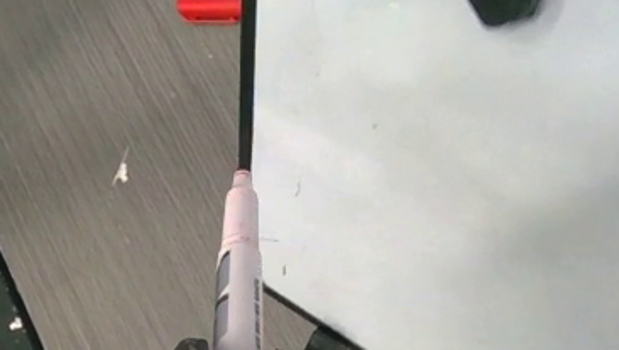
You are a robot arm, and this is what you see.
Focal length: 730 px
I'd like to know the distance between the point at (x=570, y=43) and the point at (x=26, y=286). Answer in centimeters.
35 centimeters

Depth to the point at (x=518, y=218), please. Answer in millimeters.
238 millimeters

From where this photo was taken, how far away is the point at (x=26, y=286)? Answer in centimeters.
43 centimeters

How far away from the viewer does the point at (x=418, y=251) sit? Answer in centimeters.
28 centimeters

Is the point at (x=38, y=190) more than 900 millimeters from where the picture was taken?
No

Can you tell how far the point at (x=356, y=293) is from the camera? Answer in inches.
13 inches

